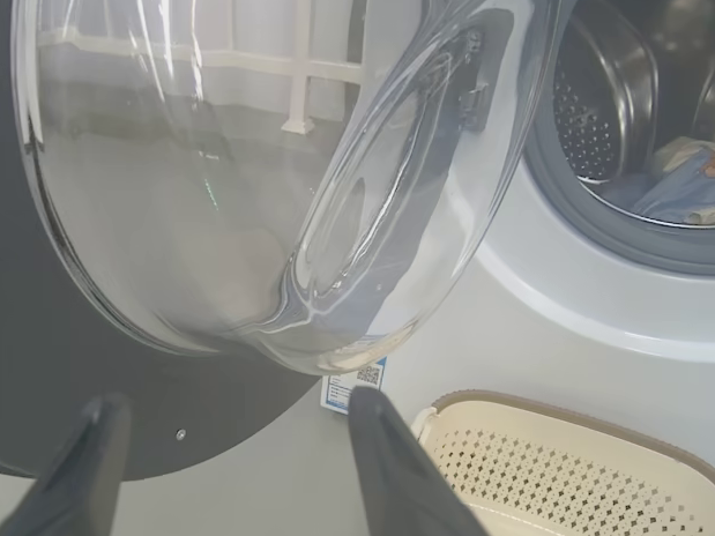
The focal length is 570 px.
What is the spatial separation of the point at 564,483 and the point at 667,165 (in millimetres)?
359

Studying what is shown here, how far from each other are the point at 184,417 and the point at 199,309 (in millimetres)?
97

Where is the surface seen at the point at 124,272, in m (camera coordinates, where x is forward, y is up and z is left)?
(0.232, -0.001, 0.100)

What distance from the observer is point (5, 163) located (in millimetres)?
179

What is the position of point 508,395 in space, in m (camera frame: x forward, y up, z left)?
(0.618, -0.134, -0.154)

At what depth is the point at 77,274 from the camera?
0.222 m

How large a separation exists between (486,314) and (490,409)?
4.04 inches

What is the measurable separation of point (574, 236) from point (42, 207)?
1.581ft

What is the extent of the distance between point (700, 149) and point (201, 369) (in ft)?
1.897

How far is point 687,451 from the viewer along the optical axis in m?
0.608

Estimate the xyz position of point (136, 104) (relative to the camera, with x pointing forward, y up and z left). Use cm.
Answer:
(20.0, 6.0, 8.0)

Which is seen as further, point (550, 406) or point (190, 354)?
point (550, 406)

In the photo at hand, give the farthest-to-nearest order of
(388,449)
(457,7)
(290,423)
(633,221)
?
(290,423)
(633,221)
(457,7)
(388,449)

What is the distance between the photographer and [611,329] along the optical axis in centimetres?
58.8

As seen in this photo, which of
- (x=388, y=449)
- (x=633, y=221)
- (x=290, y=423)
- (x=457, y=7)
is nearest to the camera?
(x=388, y=449)

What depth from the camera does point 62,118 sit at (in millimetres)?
188

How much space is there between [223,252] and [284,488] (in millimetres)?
470

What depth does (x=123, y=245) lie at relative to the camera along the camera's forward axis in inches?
8.85

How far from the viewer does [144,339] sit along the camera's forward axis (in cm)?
27.0

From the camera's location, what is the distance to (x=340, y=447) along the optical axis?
2.307 ft

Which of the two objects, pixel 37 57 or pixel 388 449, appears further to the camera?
pixel 37 57

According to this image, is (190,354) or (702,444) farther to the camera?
(702,444)

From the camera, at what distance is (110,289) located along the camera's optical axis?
0.234 metres
